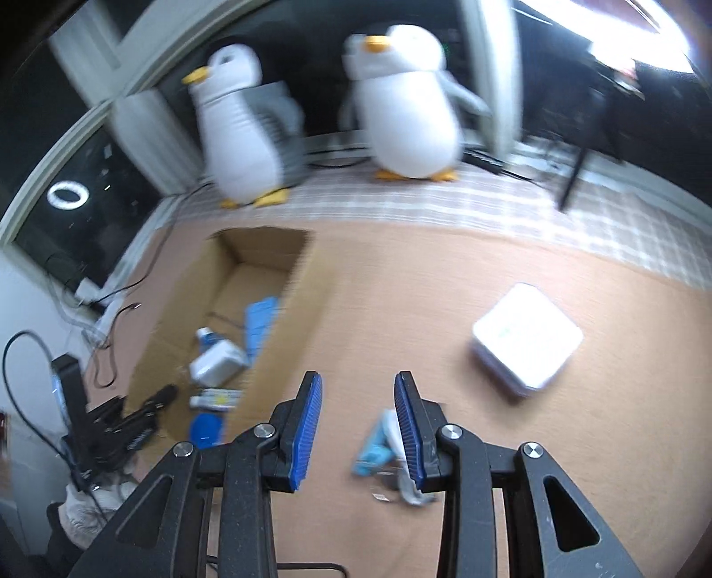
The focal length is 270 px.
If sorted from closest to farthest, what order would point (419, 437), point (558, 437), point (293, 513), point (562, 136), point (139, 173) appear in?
point (419, 437)
point (558, 437)
point (293, 513)
point (562, 136)
point (139, 173)

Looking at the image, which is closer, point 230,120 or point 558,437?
point 558,437

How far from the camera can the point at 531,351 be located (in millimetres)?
172

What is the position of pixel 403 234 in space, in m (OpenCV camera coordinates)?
(0.050, -0.081, 0.290)

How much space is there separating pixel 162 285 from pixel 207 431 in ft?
1.063

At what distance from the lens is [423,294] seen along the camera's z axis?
0.249 metres

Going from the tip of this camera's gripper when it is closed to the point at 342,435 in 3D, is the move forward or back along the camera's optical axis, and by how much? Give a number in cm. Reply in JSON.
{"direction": "forward", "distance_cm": 8.1}

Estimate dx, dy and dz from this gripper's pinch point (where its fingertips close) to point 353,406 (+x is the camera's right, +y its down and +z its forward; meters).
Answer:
(-0.004, 0.045, 0.090)

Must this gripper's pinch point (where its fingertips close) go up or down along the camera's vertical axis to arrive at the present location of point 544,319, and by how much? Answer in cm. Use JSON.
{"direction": "up", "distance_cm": 2.8}

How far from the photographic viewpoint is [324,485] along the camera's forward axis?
192 mm

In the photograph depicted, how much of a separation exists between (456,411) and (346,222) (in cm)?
24.4

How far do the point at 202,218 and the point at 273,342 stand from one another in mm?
421

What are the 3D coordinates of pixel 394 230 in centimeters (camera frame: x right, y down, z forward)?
(4.1, -8.6, 29.6)

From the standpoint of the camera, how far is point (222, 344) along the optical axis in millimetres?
242

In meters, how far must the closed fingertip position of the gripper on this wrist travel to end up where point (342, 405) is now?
0.105

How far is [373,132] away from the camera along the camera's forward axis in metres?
0.284

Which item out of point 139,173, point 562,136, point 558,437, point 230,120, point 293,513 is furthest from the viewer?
point 139,173

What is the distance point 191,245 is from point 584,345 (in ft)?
1.913

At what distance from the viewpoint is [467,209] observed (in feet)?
0.933

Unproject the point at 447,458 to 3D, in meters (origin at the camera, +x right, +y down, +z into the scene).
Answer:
(0.026, 0.044, 0.069)

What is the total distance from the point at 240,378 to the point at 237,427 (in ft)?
0.287

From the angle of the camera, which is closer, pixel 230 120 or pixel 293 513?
pixel 293 513

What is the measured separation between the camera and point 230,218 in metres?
0.426

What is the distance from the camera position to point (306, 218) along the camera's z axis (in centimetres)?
35.7

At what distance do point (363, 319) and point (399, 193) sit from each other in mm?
180

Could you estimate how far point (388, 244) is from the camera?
288 millimetres

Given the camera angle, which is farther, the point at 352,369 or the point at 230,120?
the point at 230,120
